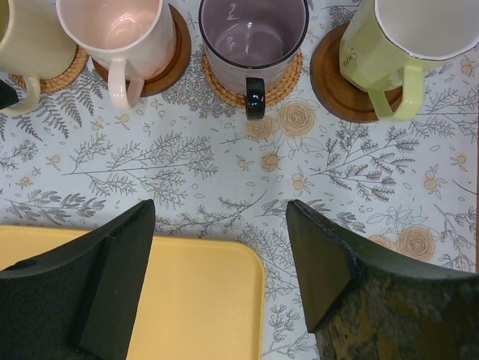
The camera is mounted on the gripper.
Is the grey-purple cup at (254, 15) on the left or right of the gripper as seen in the photo? Tell me briefly. I'd say right.
Along the approach direction, how far must the gripper still advance to reach the grey-purple cup, in mm? Tell me briefly. Looks like 239mm.
what's the side-to-side gap from the fingers to the woven coaster at (279, 92)
In mm, please. Tell me briefly. Looks like 61mm right.
How far does the hand need to go straight ahead to be even with the woven coaster at (279, 92), in mm? Tell me briefly. 198mm more.
